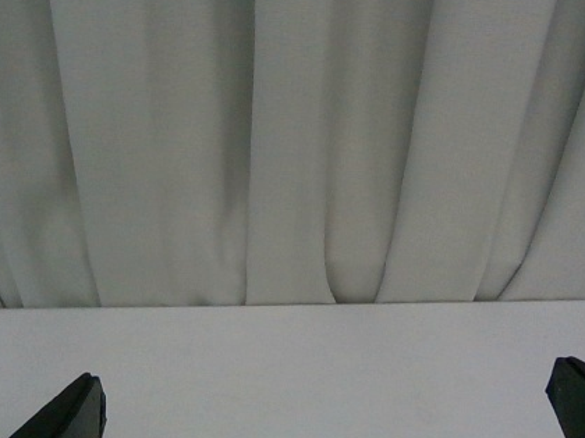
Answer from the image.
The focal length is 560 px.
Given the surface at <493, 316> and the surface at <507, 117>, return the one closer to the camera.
the surface at <507, 117>
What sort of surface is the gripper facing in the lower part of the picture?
A plain, bare white surface
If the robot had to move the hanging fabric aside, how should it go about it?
Pinch gently and slide sideways
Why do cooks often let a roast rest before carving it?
Resting helps the meat hold on to its juices when it is cut.
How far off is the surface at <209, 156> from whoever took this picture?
about 0.451 meters
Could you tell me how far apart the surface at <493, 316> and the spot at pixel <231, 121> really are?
about 0.317 meters
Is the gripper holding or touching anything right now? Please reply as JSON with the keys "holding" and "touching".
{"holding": null, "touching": null}
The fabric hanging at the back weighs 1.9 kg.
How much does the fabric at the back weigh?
The fabric at the back weighs 1.9 kg.
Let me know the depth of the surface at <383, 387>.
about 0.459 meters
